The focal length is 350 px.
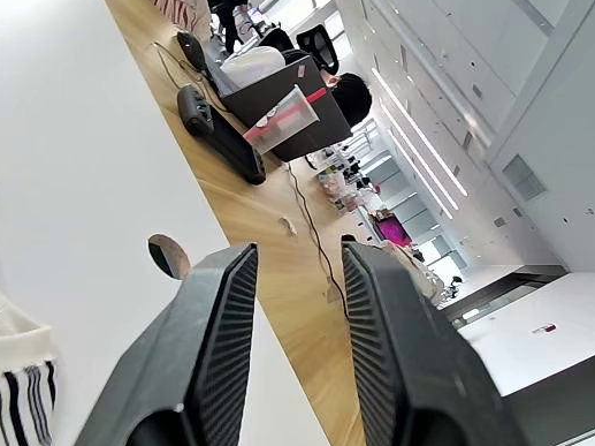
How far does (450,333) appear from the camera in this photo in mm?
61

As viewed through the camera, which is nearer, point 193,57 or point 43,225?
point 43,225

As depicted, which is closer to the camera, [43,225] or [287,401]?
[43,225]

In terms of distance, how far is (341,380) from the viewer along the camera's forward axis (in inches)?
19.57

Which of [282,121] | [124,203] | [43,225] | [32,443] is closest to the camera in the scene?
[32,443]

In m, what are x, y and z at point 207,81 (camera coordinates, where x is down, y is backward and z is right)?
(-0.330, -0.828, -0.209)

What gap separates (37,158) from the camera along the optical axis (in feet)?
0.848

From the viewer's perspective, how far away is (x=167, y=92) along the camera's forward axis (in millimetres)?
574

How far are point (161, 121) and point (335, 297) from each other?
1.511 ft

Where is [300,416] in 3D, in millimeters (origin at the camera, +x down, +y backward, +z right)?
(193, -346, 4)

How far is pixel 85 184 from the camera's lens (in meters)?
0.285

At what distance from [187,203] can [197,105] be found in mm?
227

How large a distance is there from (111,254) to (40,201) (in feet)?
0.184

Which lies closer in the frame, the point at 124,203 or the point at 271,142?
the point at 124,203

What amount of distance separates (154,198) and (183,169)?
105mm

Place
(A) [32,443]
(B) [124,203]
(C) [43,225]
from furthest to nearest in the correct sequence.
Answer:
(B) [124,203] > (C) [43,225] > (A) [32,443]

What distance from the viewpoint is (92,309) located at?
8.78 inches

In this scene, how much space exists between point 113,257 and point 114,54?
34.9cm

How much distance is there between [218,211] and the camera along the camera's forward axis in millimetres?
485

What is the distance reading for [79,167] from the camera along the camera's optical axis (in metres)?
0.291

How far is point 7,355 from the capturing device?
15.9cm

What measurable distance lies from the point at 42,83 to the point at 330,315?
0.517 metres

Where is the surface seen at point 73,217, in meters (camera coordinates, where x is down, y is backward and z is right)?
(-0.004, -0.254, -0.160)
